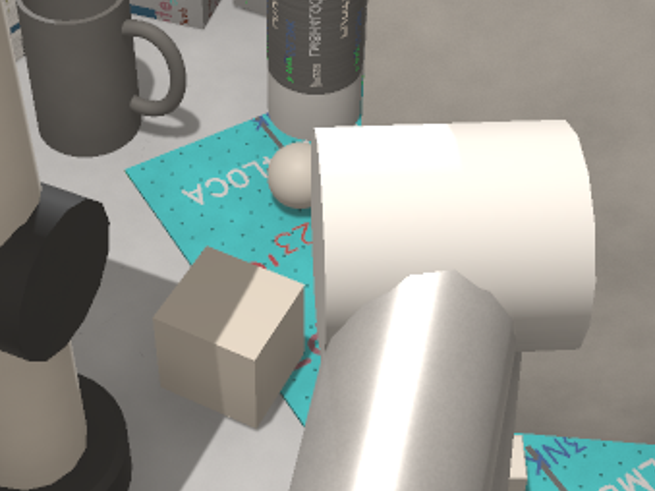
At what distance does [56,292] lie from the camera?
1.852 feet

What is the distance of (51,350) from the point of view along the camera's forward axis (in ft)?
1.895

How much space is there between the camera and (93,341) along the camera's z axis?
2.523 ft

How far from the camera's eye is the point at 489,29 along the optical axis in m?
0.528

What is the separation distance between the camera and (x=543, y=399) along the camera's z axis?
0.706 m

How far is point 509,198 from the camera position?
0.335m

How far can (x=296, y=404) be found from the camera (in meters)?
0.740

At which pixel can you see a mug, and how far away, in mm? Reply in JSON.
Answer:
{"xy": [87, 55], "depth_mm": 800}

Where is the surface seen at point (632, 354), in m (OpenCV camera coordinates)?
(0.149, 0.053, 0.672)

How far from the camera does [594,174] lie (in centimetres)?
58.2
